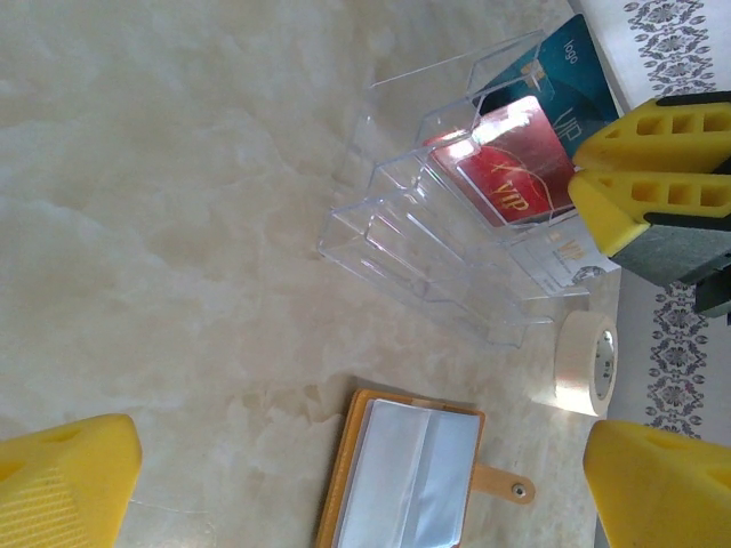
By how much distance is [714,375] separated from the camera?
64.7 cm

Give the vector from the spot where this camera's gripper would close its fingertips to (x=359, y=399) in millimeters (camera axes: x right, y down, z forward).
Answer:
(0, 32, 152)

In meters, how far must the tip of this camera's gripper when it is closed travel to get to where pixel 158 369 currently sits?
0.111

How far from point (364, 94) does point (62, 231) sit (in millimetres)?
170

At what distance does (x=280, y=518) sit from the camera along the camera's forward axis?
219 millimetres

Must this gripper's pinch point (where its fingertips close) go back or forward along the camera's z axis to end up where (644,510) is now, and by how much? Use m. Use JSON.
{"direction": "back", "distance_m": 0.018}

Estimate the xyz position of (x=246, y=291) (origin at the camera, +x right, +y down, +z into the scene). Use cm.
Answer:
(-5.0, 0.6, 20.1)

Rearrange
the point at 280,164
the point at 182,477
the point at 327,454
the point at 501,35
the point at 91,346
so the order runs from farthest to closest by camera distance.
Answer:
the point at 501,35, the point at 327,454, the point at 280,164, the point at 182,477, the point at 91,346

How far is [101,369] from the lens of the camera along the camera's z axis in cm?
15.8

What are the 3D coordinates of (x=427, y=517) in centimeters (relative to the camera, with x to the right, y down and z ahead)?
(4.7, 16.0, 29.7)

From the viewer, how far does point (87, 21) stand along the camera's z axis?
15.0 cm

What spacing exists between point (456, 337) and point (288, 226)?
0.174m

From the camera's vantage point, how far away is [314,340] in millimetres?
231

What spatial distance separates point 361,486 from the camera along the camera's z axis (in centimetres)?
24.8

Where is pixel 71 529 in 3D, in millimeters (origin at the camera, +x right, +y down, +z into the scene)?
(-47, 42, 74)

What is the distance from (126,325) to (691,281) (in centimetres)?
24.4

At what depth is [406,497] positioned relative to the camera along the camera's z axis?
0.279 meters

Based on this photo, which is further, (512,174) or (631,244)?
(512,174)

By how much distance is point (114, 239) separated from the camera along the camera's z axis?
16.0 centimetres

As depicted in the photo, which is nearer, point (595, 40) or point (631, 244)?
point (631, 244)

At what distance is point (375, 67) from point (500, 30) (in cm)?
17.7

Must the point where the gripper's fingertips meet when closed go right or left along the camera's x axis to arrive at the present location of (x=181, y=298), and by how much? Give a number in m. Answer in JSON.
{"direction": "left", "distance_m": 0.071}

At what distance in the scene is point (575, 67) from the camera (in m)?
0.202

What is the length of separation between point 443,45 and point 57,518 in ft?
1.073

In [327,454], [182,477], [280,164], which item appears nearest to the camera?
[182,477]

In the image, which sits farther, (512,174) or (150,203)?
(512,174)

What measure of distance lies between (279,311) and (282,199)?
0.053 metres
